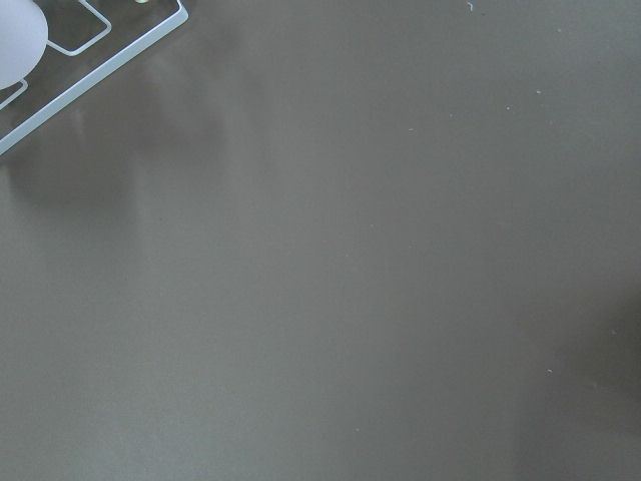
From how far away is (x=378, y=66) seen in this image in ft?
1.201

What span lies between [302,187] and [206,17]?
161 mm

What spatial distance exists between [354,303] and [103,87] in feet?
0.898

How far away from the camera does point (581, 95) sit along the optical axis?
0.350 m

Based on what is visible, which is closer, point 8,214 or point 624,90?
point 624,90

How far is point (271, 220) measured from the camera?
37.3 cm

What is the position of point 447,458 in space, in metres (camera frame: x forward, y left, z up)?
(0.357, -0.097, -0.165)

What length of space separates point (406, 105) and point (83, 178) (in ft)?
0.891

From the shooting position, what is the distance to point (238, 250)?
37.6 cm

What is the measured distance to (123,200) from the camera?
38.6 centimetres

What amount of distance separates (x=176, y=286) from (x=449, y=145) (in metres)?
0.244

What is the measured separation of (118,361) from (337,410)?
184 millimetres

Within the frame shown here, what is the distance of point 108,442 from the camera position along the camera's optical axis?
1.262 feet

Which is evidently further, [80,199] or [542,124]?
[80,199]

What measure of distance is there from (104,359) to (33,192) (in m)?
0.153

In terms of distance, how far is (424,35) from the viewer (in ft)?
1.190

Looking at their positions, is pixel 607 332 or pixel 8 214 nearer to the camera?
pixel 607 332

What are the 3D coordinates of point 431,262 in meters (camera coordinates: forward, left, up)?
(0.360, -0.085, -0.015)

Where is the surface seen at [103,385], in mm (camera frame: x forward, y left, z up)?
(386, 180, -118)

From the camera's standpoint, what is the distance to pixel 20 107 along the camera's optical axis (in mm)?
393

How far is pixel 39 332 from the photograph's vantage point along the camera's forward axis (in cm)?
39.2
